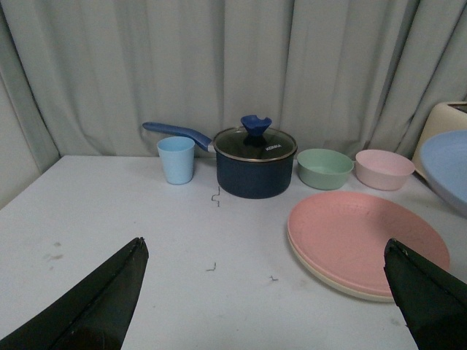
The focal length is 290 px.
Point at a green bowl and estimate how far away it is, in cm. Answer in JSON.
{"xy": [325, 176], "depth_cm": 58.2}
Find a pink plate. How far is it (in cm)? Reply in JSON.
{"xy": [341, 230], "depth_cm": 48.5}
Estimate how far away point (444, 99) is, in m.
0.61
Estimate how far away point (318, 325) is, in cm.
34.9
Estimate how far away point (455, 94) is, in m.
0.61
